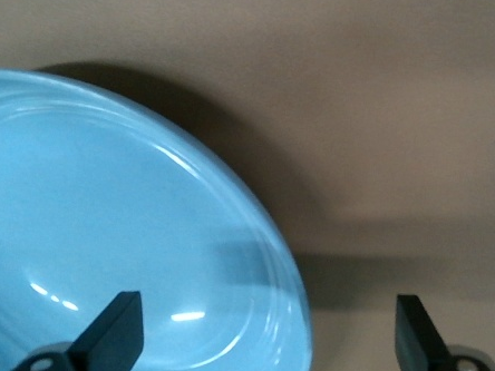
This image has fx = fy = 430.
(1) quick check: the blue plate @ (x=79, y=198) left or right of the tool tip
Solution: left
(2) Project the fingertip-to-blue plate vector onto the approach axis: how long is it, in meters?
Solution: I'd say 0.023 meters.
